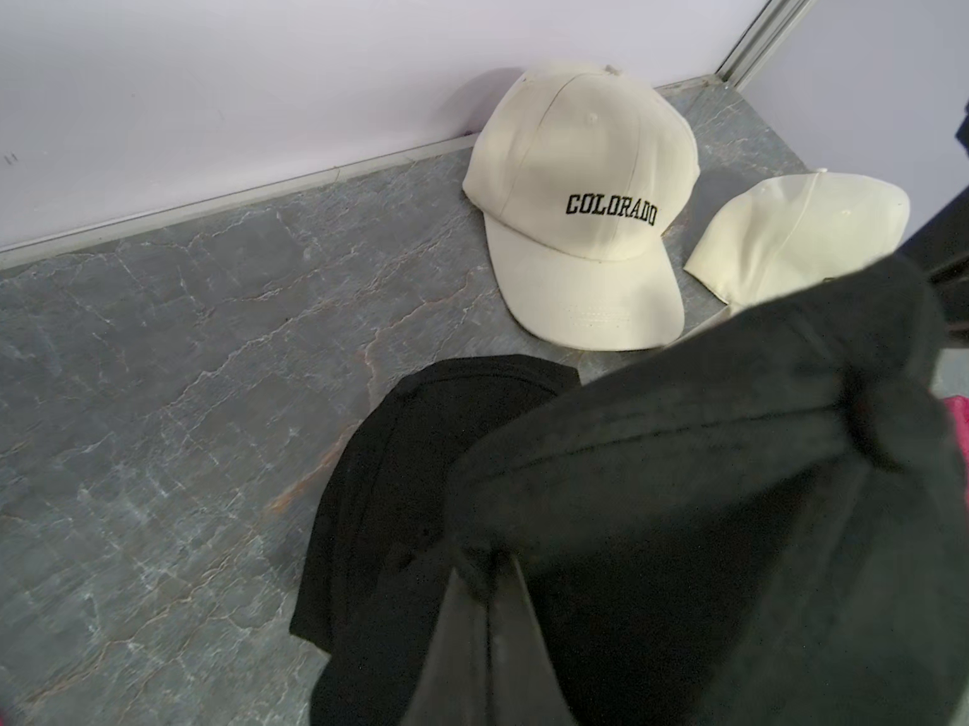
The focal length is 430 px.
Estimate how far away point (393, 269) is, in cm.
32.2
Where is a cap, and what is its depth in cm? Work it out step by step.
Position in the image: (584, 169)
Edge pixels: (563, 345), (592, 66)
Apparent size = sqrt((592 - 563)^2 + (345 - 66)^2) = 281 px
True size: about 20.0 cm
Distance = focal length * true size / apparent size = 430 * 20.0 / 281 = 30.6 cm
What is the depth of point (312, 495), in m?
0.246
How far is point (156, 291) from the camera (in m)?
0.268
